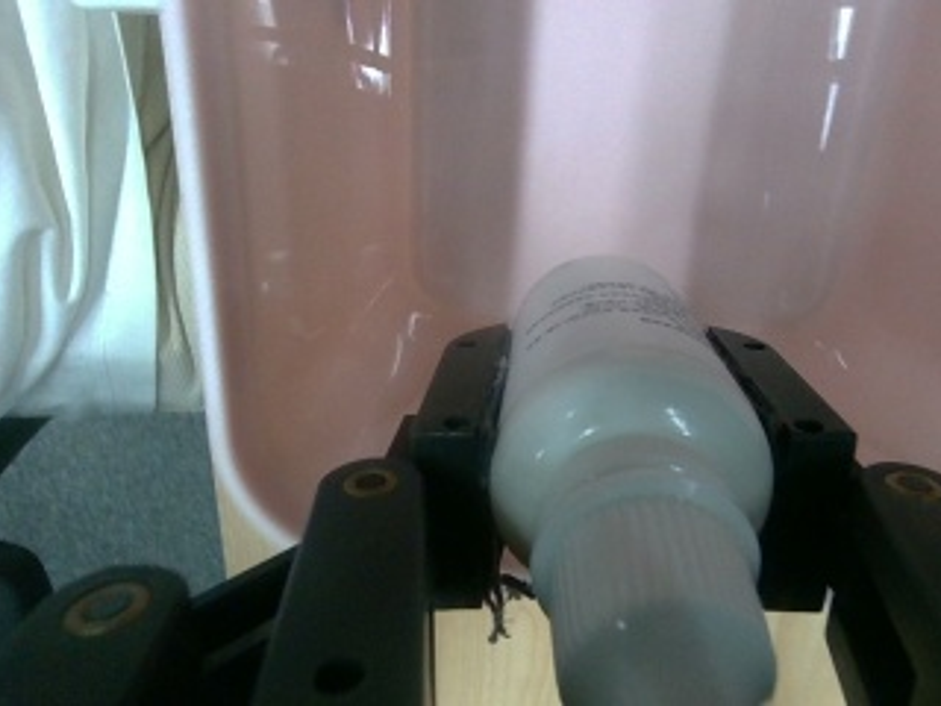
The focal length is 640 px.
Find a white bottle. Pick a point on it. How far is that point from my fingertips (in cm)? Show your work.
Where the fingertips would meet: pixel (590, 389), depth ~ 11.2 cm
White bottle: pixel (630, 478), depth ~ 6.4 cm
Forward = object depth - fingertip depth = 6.4 - 11.2 = -4.8 cm
Right of the fingertips ~ 0.0 cm
Down from the fingertips ~ 0.6 cm
Straight-line distance = sqrt(forward**2 + right**2 + down**2) = sqrt((-4.8)**2 + 0.0**2 + 0.6**2) = 4.8 cm
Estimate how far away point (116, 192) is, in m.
0.232
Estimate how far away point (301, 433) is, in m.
0.127
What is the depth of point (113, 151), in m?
0.225
